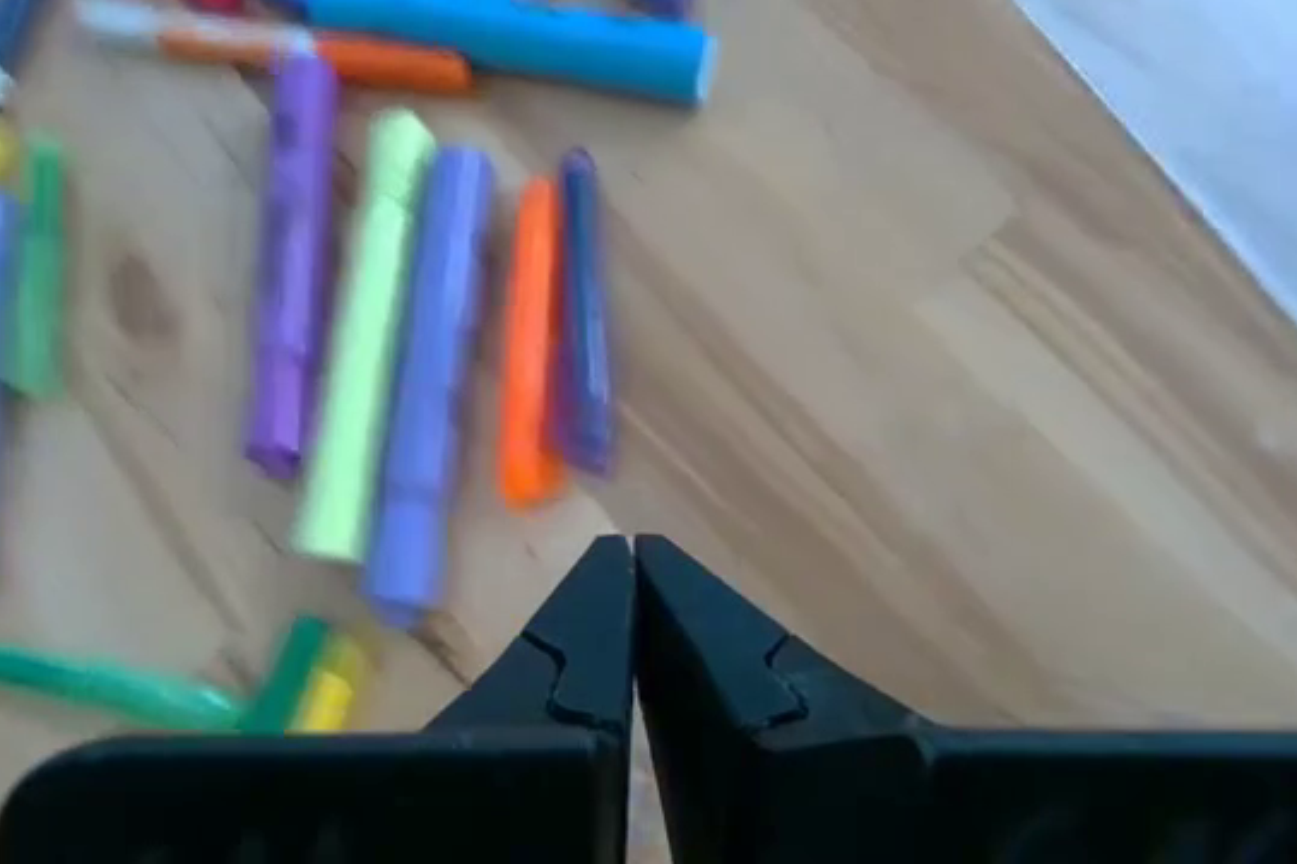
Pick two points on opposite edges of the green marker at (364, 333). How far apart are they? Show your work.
Real size ≈ 1.6 cm
Opposite edges: (336, 329), (398, 340)
Apparent size = √((398 − 336)² + (340 − 329)²) = 63 px
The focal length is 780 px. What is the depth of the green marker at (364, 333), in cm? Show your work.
Depth = focal length × real size / apparent size = 780 × 1.6 / 63 = 19.8 cm
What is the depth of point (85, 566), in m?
0.207
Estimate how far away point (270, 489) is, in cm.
20.4
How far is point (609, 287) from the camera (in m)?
0.203
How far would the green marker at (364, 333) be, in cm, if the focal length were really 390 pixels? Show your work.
Depth = focal length × real size / apparent size = 390 × 1.6 / 63 = 9.9 cm
